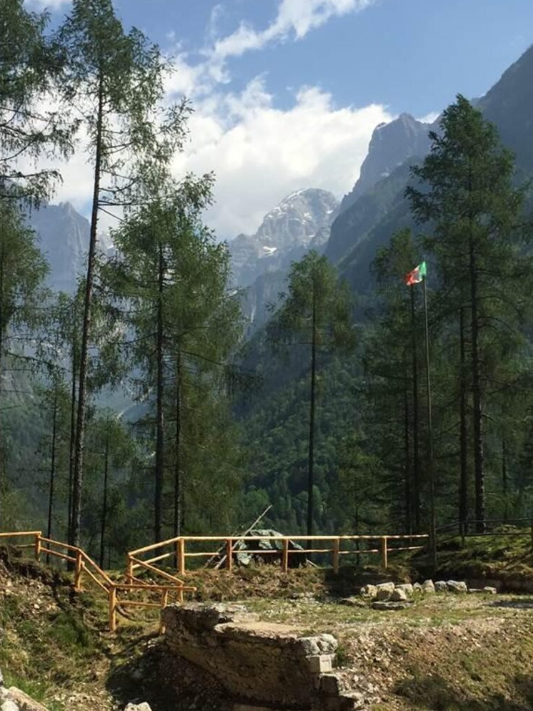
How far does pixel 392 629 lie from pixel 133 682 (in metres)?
5.76

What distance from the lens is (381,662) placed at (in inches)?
634

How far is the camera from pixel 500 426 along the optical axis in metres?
32.4

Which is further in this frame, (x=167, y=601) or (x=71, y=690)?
(x=167, y=601)

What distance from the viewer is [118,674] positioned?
1870 centimetres

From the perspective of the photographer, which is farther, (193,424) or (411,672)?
(193,424)

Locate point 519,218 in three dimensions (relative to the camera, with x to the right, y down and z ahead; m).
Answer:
(9.08, -4.88, 31.02)

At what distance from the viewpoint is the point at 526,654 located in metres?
17.5

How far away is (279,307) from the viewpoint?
38088 millimetres

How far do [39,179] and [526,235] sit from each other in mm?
17041

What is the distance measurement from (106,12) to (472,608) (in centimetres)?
1898

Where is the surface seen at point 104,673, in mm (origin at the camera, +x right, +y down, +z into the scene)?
(-3520, 6930, 18721)

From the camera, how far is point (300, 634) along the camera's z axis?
16.6 meters

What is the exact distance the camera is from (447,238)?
31055mm

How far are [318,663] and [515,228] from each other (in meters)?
20.1

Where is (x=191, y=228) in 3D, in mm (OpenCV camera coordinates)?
(-2546, -4304, 30345)

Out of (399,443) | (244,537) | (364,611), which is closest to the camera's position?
(364,611)

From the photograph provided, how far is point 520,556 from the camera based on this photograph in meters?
26.2

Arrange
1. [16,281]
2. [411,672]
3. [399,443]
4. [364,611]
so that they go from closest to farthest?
1. [411,672]
2. [364,611]
3. [16,281]
4. [399,443]

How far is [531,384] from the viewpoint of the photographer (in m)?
31.0

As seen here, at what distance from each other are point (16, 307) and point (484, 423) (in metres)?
17.9

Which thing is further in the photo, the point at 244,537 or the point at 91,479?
the point at 91,479

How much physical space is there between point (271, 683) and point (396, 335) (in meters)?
22.7
